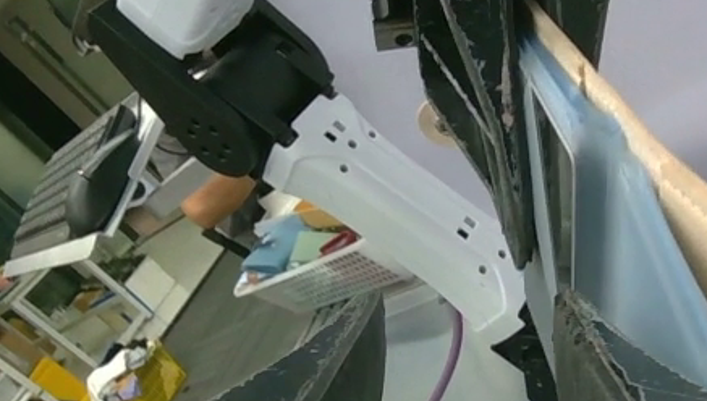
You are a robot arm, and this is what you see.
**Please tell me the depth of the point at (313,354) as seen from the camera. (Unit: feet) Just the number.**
0.4

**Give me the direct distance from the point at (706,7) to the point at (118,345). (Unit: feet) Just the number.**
12.1

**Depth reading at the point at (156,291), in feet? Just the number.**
15.0

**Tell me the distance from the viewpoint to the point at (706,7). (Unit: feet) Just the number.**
2.0

